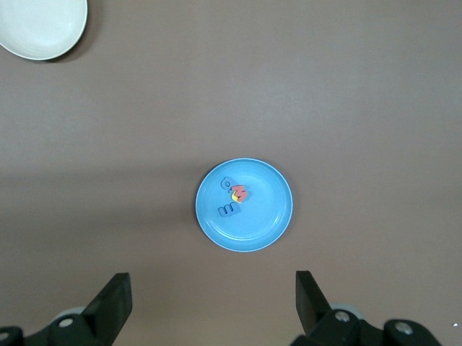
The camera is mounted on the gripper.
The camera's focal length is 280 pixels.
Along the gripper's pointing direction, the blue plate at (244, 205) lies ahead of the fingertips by 42 cm.
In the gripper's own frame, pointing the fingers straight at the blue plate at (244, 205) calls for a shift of 4 cm right and 5 cm down.
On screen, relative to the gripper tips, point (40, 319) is lower.
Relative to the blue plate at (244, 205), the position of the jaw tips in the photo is lower.
